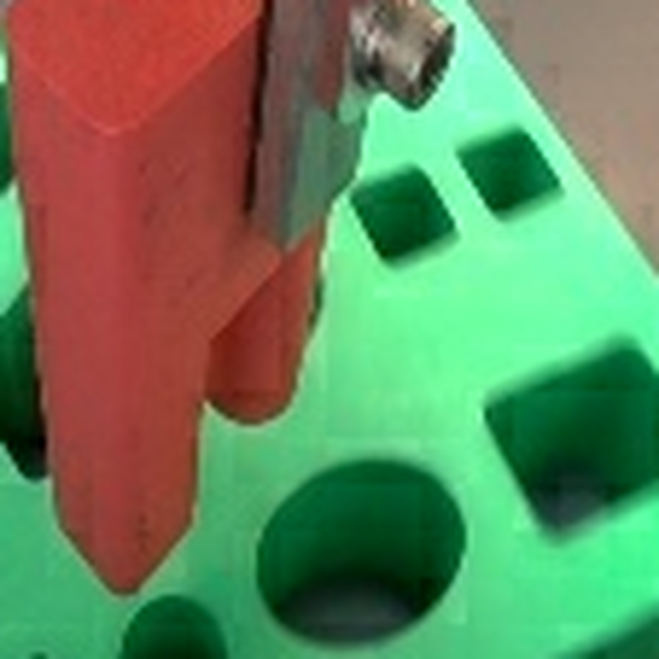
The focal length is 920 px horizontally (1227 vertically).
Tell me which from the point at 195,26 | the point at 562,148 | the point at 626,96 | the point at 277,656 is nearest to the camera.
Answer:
the point at 195,26

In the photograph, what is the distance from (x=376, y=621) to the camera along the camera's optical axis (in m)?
0.284

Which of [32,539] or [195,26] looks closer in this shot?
[195,26]

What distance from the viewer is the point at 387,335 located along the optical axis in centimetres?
27.3

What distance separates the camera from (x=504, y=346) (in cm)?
27.6

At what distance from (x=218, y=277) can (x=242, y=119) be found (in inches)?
0.91

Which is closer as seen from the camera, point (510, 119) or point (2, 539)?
point (2, 539)

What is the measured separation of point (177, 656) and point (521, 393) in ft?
0.366

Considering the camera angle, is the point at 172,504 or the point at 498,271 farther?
the point at 498,271

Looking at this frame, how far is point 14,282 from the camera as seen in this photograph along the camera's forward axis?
26.7 cm

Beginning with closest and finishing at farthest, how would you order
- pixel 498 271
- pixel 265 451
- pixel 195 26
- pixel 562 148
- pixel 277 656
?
pixel 195 26 < pixel 277 656 < pixel 265 451 < pixel 498 271 < pixel 562 148

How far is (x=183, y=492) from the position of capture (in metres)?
0.177

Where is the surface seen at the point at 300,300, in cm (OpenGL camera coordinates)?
(-0.6, 0.4, -18.8)

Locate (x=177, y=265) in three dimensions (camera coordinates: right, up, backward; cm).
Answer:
(-2.2, 0.7, -13.0)

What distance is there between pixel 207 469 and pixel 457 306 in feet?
0.281

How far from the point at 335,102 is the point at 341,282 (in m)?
0.159

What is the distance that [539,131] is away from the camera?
12.57 inches

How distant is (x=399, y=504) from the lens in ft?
0.871

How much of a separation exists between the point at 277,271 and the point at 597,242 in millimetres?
153

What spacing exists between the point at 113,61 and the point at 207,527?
141mm

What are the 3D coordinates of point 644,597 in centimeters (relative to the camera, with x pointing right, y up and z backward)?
(7.7, -5.0, -24.4)

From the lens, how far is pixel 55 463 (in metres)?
0.168

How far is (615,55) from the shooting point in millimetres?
421
